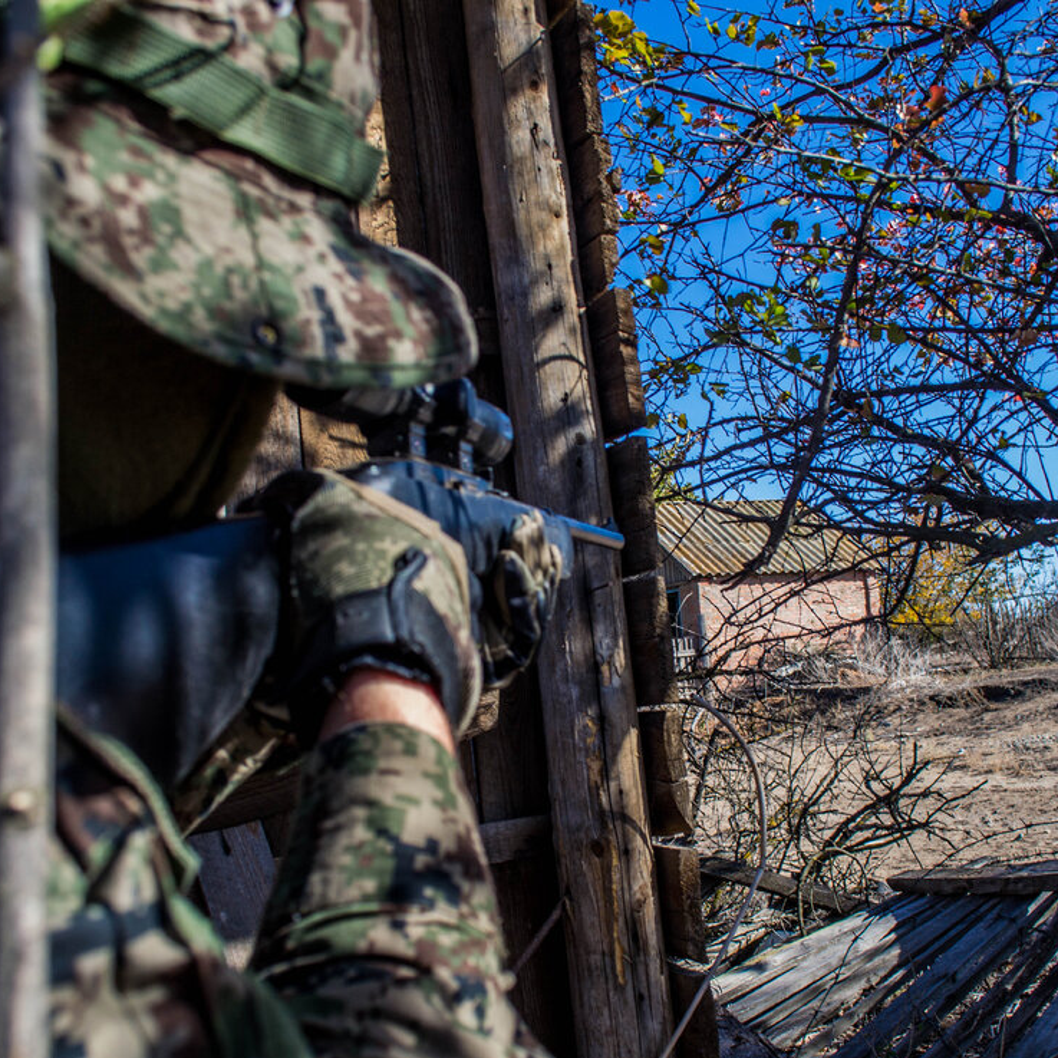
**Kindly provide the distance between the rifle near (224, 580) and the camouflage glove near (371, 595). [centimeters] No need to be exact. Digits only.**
8

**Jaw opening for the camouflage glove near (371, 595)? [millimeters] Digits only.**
103

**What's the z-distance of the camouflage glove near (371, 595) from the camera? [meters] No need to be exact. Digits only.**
0.57

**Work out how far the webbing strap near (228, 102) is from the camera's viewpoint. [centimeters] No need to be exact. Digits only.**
57

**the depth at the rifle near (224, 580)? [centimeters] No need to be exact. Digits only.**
59

